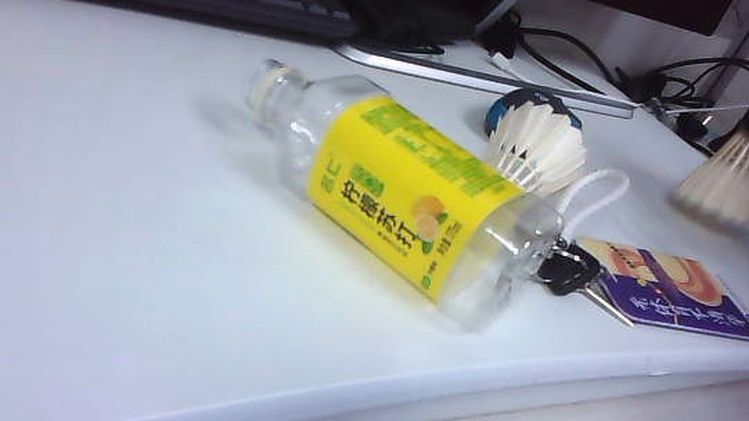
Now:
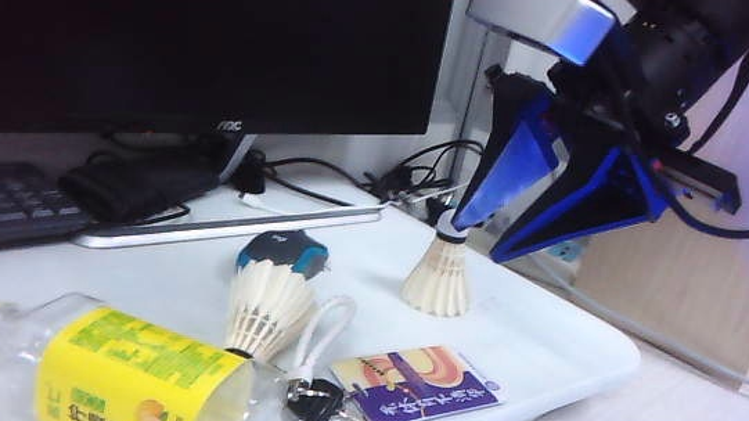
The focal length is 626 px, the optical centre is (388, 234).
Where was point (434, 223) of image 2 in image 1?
[690, 139]
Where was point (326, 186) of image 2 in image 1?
[576, 70]
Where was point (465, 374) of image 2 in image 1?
[724, 298]
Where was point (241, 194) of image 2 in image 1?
[491, 53]
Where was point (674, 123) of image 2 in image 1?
out of view
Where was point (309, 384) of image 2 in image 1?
[567, 245]
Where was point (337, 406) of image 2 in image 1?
[589, 279]
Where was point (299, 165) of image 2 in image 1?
[553, 40]
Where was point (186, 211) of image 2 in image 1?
[441, 51]
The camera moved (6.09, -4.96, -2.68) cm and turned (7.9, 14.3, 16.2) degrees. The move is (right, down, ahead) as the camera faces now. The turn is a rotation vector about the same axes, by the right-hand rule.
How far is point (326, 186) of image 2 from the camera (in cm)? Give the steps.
Same point in image 1: (576, 70)
Lens distortion: small
Without the rotation = (576, 70) rotated by (-7.9, -14.3, -16.2) degrees = (376, 141)
Parallax in x = 376 − 326 = 50 px
Pixels from centre = 376 − 388 = -12 px
Depth = (focal length × move right − pixels from centre × move ahead) / parallax = (626 × 6.09 − (-12) × (-2.68)) / 50 = (3812.34 − 32.16) / 50 = 3780.18 / 50 = 75.6 cm
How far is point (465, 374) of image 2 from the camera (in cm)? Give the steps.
Same point in image 1: (724, 298)
Lens distortion: small
Without the rotation = (724, 298) rotated by (-7.9, -14.3, -16.2) degrees = (563, 307)
Parallax in x = 563 − 465 = 98 px
Pixels from centre = 563 − 388 = 175 px
Depth = (focal length × move right − pixels from centre × move ahead) / parallax = (626 × 6.09 − 175 × (-2.68)) / 98 = (3812.34 − (-469)) / 98 = 4281.34 / 98 = 43.7 cm
